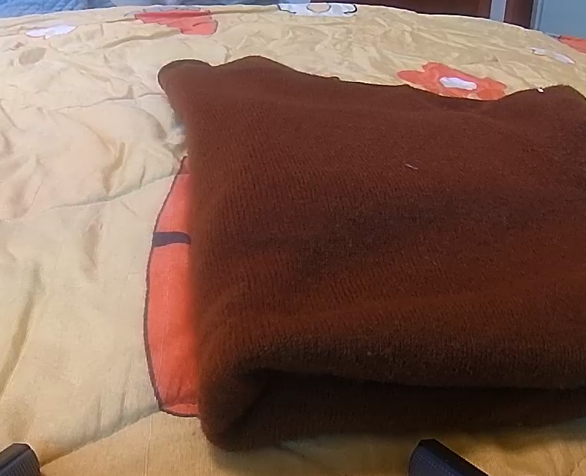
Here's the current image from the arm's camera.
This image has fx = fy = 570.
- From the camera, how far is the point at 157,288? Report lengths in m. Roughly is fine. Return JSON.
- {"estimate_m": 0.20}
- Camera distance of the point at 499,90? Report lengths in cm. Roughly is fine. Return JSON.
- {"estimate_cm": 46}
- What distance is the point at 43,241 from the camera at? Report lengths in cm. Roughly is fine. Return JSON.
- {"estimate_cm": 23}
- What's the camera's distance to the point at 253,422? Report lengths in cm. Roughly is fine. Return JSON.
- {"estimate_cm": 14}
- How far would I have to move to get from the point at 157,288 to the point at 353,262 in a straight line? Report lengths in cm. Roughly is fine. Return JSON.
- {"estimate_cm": 7}
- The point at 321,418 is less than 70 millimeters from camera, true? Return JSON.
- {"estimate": false}
